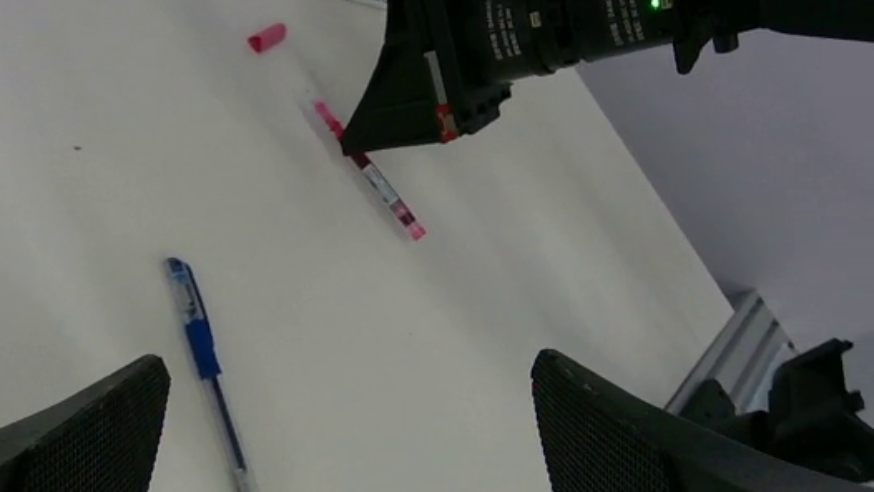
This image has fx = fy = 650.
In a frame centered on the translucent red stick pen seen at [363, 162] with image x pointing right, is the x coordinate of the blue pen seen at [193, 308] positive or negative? Negative.
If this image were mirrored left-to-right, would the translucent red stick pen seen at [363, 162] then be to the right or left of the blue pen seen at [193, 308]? Left.
